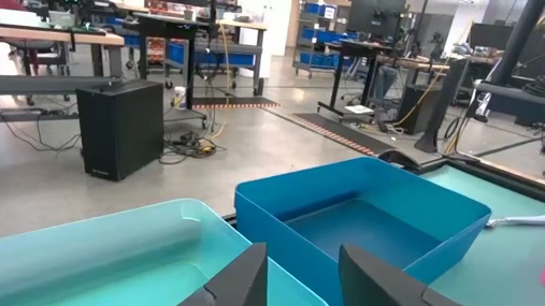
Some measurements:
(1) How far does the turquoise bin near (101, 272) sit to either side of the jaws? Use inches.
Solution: left 6.6 in
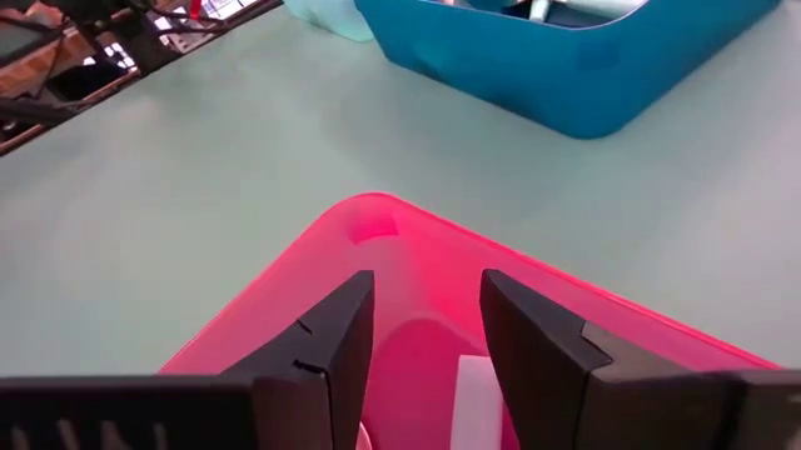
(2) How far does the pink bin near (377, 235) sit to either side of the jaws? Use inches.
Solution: left 0.7 in
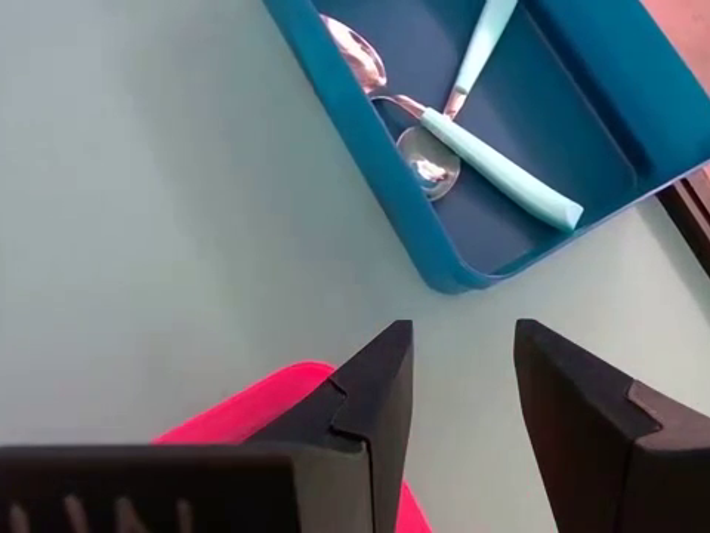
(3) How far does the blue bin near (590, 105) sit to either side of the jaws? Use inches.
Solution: right 3.9 in
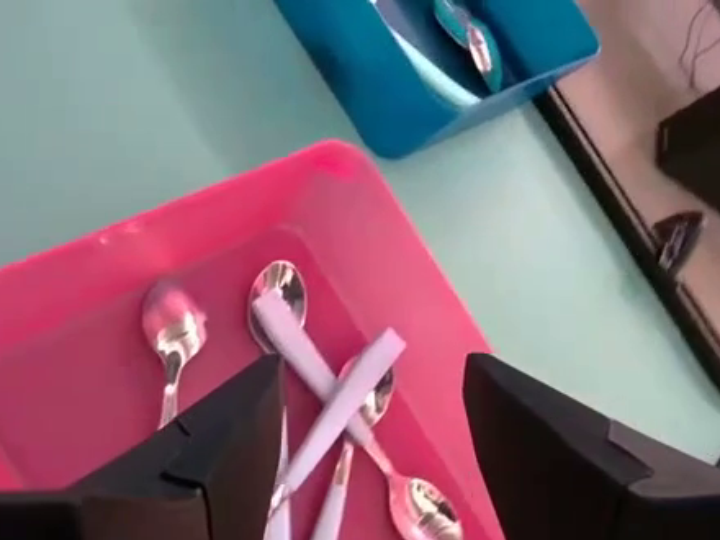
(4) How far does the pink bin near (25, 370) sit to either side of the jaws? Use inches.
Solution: left 5.3 in
